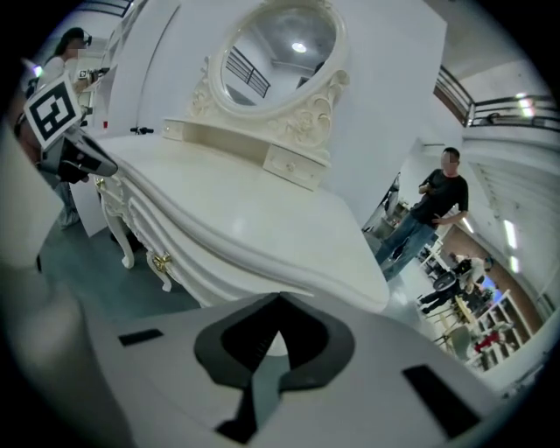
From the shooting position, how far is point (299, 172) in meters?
0.34

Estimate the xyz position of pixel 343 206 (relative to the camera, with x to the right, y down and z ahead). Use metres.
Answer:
(0.191, -0.063, 0.388)

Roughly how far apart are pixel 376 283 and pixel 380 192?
486 mm

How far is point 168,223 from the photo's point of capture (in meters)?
0.12

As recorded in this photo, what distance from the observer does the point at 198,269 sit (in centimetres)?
12.4

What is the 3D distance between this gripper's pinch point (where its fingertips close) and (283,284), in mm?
19

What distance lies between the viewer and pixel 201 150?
1.141 feet

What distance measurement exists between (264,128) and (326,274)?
504 mm

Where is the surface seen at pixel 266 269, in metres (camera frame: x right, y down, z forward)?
(-0.014, 0.039, 0.115)

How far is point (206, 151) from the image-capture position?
353 mm

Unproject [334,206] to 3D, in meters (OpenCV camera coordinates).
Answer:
(0.143, -0.055, 0.342)

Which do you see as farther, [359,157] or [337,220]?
[359,157]

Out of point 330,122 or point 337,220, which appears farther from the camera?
point 330,122

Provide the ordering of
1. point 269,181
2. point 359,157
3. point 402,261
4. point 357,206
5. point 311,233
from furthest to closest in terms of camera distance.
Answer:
point 402,261, point 357,206, point 359,157, point 269,181, point 311,233

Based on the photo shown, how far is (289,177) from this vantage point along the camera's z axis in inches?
14.00

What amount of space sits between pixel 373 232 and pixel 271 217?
3.53 m

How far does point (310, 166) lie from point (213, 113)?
0.49m

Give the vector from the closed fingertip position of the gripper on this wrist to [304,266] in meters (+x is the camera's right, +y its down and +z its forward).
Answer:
(0.027, -0.016, 0.010)

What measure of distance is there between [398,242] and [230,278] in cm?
197.0

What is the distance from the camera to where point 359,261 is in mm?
158

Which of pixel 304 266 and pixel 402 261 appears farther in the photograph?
pixel 402 261

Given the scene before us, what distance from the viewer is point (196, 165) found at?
22.5cm

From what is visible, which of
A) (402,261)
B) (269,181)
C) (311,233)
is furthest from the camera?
(402,261)

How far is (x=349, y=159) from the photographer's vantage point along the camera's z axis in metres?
0.42

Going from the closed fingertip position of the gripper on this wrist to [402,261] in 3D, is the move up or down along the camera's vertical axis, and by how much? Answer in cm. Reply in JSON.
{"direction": "down", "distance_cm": 36.7}

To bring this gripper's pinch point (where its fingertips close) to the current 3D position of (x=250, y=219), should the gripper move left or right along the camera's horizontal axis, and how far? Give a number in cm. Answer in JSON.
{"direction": "left", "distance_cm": 2.9}

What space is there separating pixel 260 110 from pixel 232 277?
533mm
